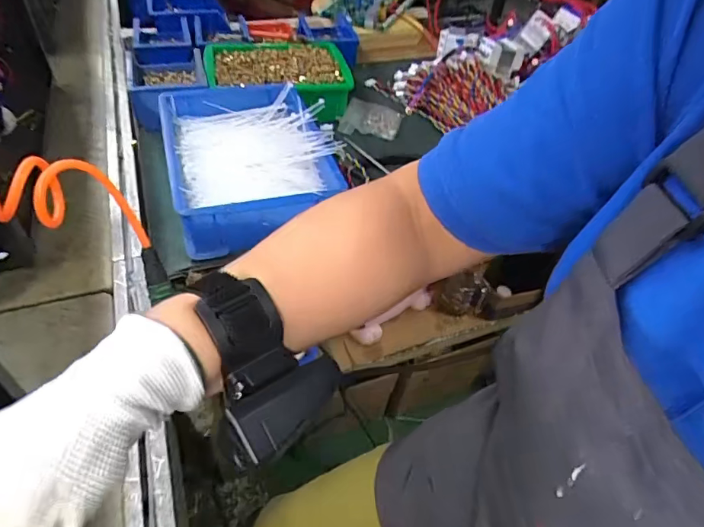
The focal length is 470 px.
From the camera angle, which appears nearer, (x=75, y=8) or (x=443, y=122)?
(x=443, y=122)

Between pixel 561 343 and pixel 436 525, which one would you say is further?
pixel 436 525

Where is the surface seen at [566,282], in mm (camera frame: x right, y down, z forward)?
(115, 10, 249)

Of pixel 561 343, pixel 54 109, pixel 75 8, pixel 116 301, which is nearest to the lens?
pixel 561 343

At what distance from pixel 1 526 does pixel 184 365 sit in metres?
0.082

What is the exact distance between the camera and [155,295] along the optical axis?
49.1 cm

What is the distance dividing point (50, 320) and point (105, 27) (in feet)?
3.057

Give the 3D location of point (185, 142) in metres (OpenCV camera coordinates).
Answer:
(-0.235, -0.170, 0.656)

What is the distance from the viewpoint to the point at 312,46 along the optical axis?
0.852m

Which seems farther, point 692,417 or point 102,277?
point 102,277

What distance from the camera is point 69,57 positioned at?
1.020 m

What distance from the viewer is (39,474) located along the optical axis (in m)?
0.173

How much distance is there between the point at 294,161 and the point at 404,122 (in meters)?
0.290

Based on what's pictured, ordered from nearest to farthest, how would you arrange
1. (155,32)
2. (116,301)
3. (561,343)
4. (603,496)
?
(603,496)
(561,343)
(116,301)
(155,32)

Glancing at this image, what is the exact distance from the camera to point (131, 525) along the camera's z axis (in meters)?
0.388

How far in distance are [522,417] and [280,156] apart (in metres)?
0.479

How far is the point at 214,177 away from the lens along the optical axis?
61.1cm

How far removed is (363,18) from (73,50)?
25.35 inches

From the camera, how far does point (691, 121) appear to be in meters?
0.196

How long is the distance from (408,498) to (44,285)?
489 mm

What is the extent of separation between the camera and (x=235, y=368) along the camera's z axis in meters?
0.239

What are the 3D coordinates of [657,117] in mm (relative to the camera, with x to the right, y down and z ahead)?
(137, -65, 208)

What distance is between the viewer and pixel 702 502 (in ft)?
0.476
